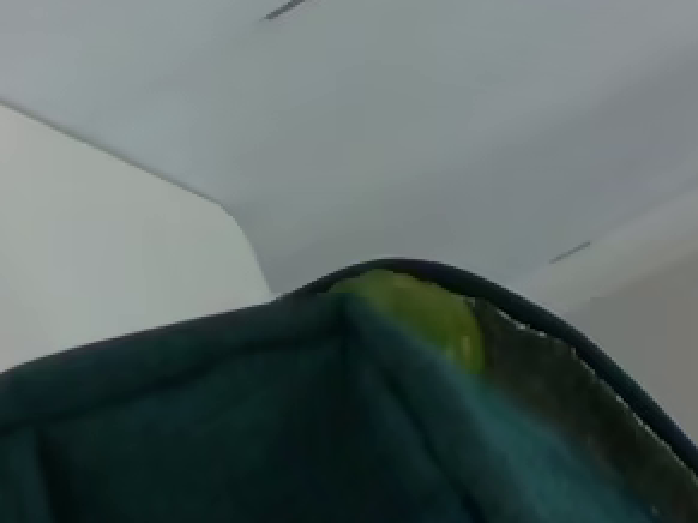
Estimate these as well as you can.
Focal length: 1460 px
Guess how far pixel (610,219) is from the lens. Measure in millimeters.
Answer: 1231mm.
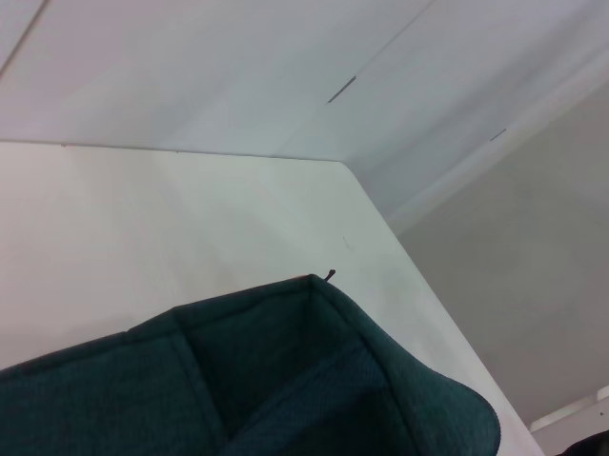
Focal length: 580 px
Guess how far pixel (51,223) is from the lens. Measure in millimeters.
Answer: 427mm.
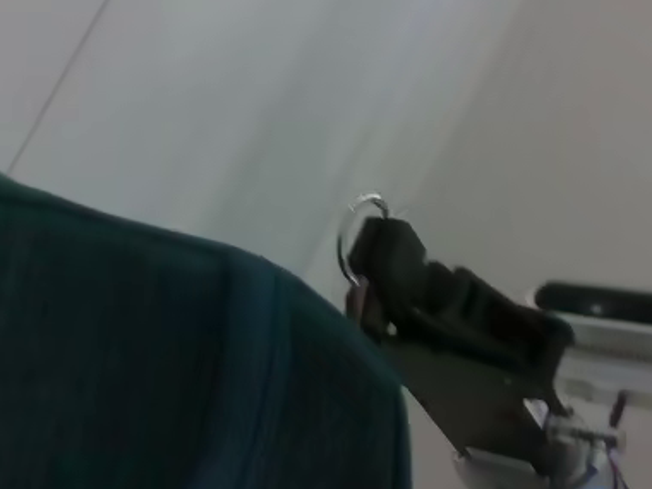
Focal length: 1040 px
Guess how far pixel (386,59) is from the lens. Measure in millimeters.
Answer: 1224mm.
